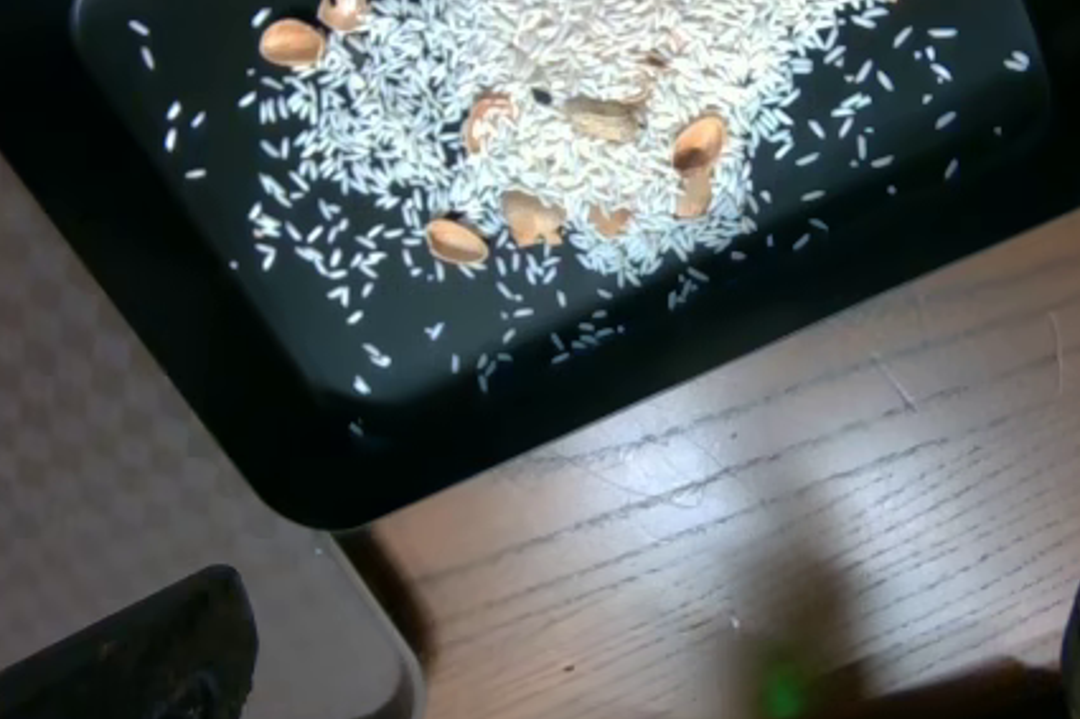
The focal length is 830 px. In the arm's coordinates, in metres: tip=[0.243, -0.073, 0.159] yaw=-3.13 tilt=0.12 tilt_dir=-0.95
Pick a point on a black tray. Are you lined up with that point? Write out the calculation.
Black tray: pixel (341, 456)
Spot straight below the gripper: (688, 276)
Offset right in the image ≈ -0.118 m
Offset up in the image ≈ -0.065 m
Image right, in the arm's axes = (cos(yaw), sin(yaw)) = (cos(-3.13), sin(-3.13)) = (-1.000, -0.012)
Image up, in the arm's axes = (-sin(yaw), cos(yaw)) = (0.012, -1.000)
Move = offset right × image right + offset up × image up = -0.118 × (-1.000, -0.012) + (-0.065) × (0.012, -1.000) = (0.117, 0.066) m
Target = tip + move = (0.243, -0.073) + (0.117, 0.066) = (0.360, -0.007) m
Distance to move = √(0.117² + 0.066²) = 0.134 m
Lined up (within 0.02 m)? 0.134 ≥ 0.02, so no
